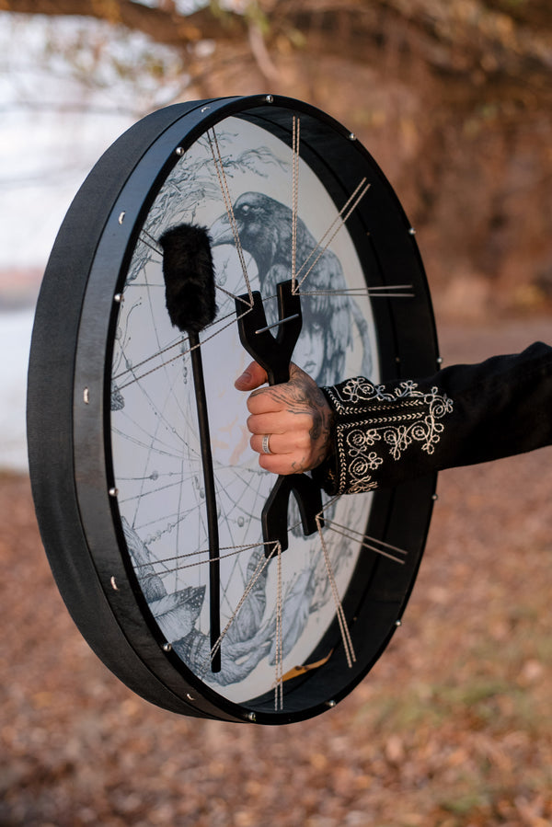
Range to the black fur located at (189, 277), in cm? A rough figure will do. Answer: I'd estimate 106 centimetres.
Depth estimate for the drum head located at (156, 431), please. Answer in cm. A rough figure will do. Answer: It's about 106 centimetres away.
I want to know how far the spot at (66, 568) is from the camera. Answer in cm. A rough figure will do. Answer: Roughly 100 centimetres from the viewpoint.
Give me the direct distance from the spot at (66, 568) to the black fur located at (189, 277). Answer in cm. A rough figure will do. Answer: Best guess: 26 centimetres.
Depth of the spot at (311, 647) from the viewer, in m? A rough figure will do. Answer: 1.25 metres from the camera.
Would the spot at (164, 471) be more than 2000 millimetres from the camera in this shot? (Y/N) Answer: N.
